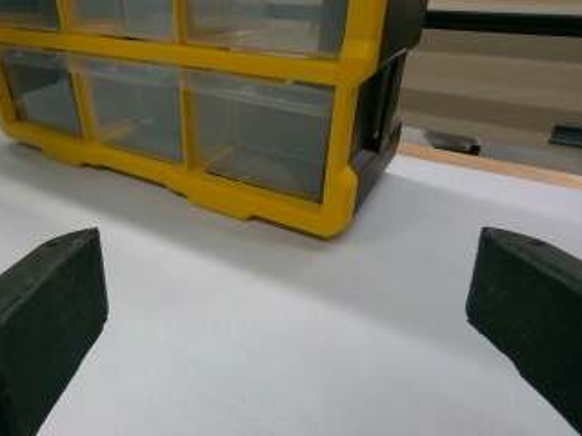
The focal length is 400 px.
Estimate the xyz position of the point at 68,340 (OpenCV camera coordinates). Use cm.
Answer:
(-4.4, 2.4, 7.3)

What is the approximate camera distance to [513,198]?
355 millimetres

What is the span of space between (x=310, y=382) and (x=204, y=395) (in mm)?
49

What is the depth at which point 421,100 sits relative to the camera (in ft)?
4.43

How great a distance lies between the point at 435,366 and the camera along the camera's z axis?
7.83 inches

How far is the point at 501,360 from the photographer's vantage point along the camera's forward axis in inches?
8.04

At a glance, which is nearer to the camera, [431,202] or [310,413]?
[310,413]

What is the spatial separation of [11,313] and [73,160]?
1.169 ft

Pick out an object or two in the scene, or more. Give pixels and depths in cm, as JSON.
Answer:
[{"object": "cabinet", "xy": [268, 200], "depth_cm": 28.4}]

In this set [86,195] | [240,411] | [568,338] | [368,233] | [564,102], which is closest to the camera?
[568,338]

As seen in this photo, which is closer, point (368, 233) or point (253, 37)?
point (253, 37)

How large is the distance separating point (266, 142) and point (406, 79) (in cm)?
119.3

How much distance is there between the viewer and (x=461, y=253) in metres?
0.28

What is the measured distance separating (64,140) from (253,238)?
0.23 metres

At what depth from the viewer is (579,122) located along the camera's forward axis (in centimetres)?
121.6

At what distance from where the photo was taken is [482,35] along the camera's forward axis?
119.1cm

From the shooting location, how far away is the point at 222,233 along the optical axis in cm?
28.5

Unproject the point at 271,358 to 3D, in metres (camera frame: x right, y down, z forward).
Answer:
(-0.010, 0.070, 0.195)
